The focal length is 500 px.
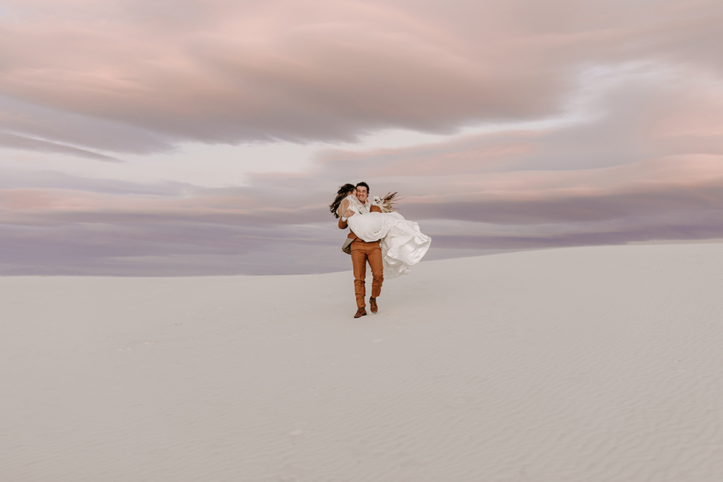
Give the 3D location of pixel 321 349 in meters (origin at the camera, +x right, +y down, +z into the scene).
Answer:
(-0.62, 1.68, 7.63)

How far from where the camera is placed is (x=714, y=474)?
11.8 feet

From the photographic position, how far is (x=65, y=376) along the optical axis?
7.36 meters

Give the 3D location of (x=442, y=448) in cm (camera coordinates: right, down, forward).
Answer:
(67, 171, 409)

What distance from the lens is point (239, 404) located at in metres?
5.47

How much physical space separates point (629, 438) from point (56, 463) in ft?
16.2

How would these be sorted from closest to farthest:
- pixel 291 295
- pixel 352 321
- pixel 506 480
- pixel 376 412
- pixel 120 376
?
pixel 506 480 < pixel 376 412 < pixel 120 376 < pixel 352 321 < pixel 291 295

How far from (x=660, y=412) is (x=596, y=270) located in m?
9.72

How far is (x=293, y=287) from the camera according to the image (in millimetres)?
16828

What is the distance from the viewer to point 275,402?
5.44 m

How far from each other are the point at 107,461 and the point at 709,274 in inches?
521

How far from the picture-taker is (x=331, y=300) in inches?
512

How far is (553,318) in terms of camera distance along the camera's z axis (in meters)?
8.56

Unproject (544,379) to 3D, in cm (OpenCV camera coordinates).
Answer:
(207, 157, 559)

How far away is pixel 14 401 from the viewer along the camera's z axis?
6.25m

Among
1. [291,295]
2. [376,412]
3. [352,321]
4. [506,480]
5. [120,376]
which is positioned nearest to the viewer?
[506,480]

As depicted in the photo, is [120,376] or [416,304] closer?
[120,376]

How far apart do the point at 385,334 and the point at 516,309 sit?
287 centimetres

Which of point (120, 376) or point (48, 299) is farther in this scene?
point (48, 299)

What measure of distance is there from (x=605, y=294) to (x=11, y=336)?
1283 centimetres

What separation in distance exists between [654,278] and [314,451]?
1078 cm

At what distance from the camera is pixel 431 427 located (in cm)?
450

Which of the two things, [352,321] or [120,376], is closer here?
[120,376]
